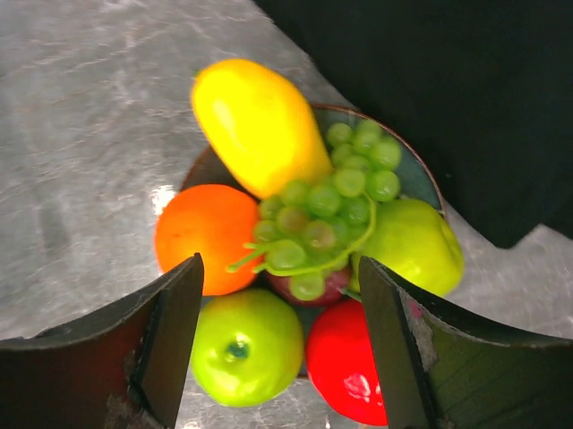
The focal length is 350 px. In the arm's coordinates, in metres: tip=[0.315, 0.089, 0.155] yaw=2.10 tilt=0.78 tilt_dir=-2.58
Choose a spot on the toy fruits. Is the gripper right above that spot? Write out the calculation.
Toy fruits: pixel (205, 237)
Going straight down, the gripper lands at: (282, 248)
Error right in the picture ≈ -0.047 m
Error up in the picture ≈ 0.003 m
Picture right, in the arm's axes = (cos(yaw), sin(yaw)) = (cos(2.10), sin(2.10)) = (-0.505, 0.863)
Picture up, in the arm's axes = (-sin(yaw), cos(yaw)) = (-0.863, -0.505)
Move = error right × picture right + error up × picture up = -0.047 × (-0.505, 0.863) + 0.003 × (-0.863, -0.505) = (0.021, -0.042) m
New position = tip + move = (0.315, 0.089) + (0.021, -0.042) = (0.336, 0.047) m
Length of the move = √(0.021² + (-0.042)²) = 0.047 m
Lined up (within 0.02 m)? 0.047 ≥ 0.02, so no
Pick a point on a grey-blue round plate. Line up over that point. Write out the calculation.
Grey-blue round plate: pixel (420, 183)
Going straight down, the gripper lands at: (282, 248)
Error right in the picture ≈ 0.100 m
Error up in the picture ≈ 0.035 m
Picture right, in the arm's axes = (cos(yaw), sin(yaw)) = (cos(2.10), sin(2.10)) = (-0.505, 0.863)
Picture up, in the arm's axes = (-sin(yaw), cos(yaw)) = (-0.863, -0.505)
Move = error right × picture right + error up × picture up = 0.100 × (-0.505, 0.863) + 0.035 × (-0.863, -0.505) = (-0.081, 0.069) m
New position = tip + move = (0.315, 0.089) + (-0.081, 0.069) = (0.234, 0.158) m
Length of the move = √((-0.081)² + 0.069²) = 0.106 m
Lined up to begin with (within 0.02 m)? 0.106 ≥ 0.02, so no
